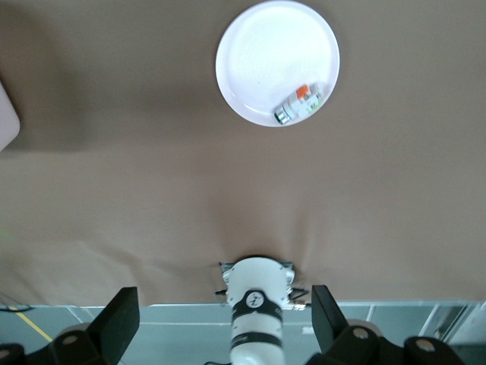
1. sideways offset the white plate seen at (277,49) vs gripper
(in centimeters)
6.3 cm right
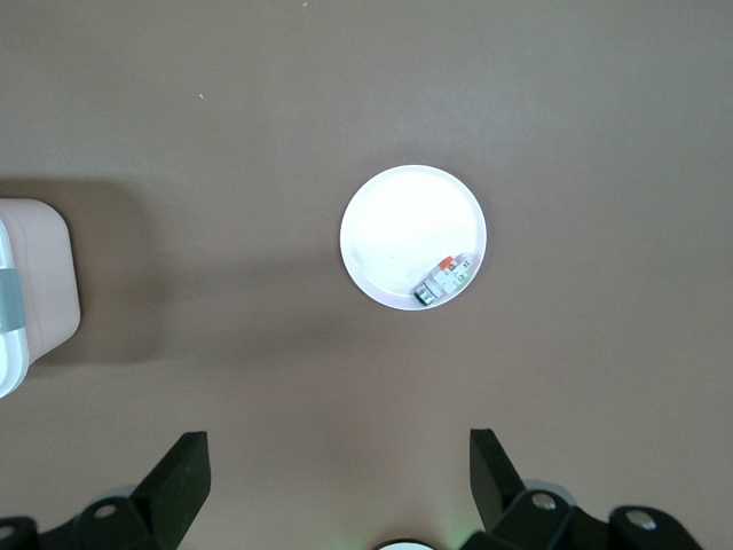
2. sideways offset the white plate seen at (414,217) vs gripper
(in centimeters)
7.2 cm right
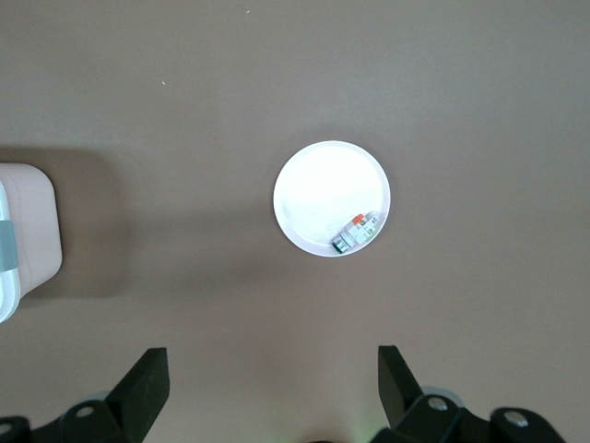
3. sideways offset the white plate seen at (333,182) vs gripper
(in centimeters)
7.3 cm right
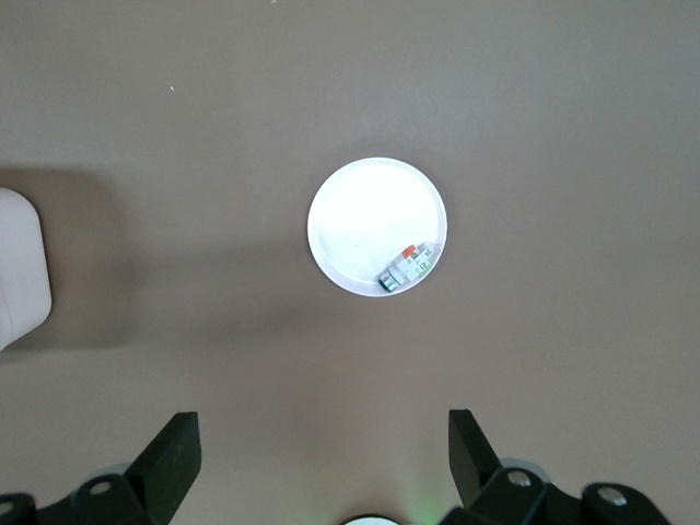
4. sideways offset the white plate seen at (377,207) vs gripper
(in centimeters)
4.9 cm right
